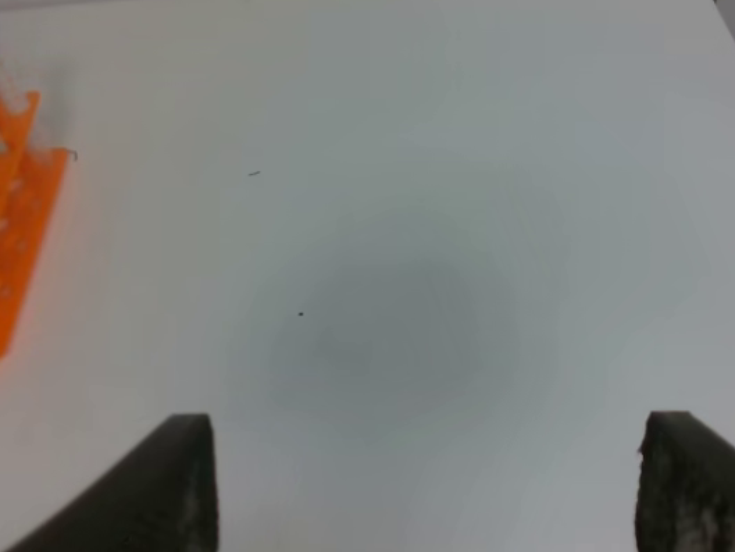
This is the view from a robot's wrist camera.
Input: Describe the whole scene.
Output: A pale, mostly empty surface fills the view, with a couple of tiny dark marks on it. Part of a bright orange object shows at the left edge. Two dark, blurry gripper fingers reach in from the bottom corners.
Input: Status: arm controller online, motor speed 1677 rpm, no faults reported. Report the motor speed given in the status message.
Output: The motor speed is 1677 rpm.
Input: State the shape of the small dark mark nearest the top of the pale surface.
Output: It is a short, thin, slightly slanted line.
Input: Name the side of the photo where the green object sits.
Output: Left, but it's orange, not green.
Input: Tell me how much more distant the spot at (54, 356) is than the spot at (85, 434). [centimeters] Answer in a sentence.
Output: The spot at (54, 356) is 35.5 cm farther back.
